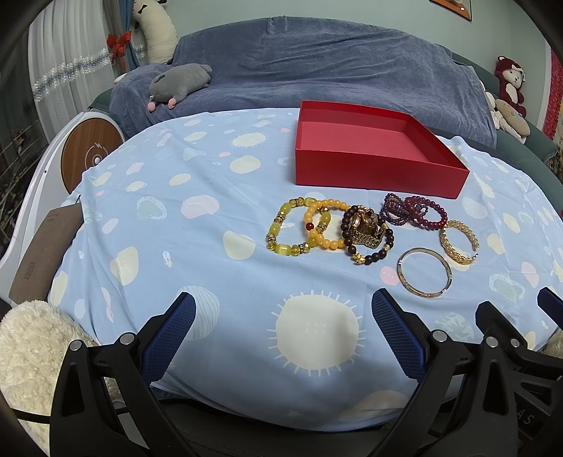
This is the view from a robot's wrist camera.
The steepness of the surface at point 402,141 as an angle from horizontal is 2°.
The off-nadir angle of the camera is 43°.
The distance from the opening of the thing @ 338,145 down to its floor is 47 millimetres.
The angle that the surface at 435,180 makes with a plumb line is 1°.
